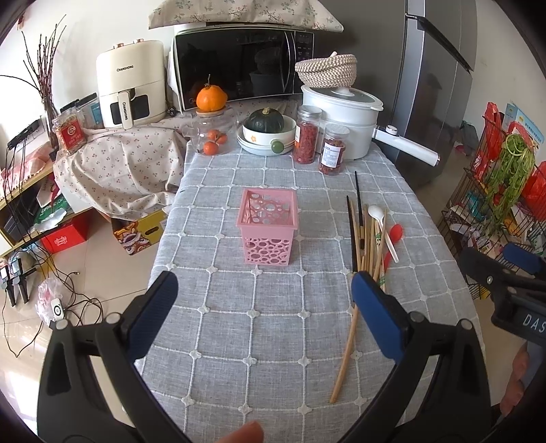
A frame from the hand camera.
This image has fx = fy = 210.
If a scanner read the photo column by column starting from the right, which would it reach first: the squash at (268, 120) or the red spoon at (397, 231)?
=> The red spoon
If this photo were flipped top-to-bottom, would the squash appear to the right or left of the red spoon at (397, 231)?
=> Left
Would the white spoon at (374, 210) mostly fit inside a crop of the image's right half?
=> Yes
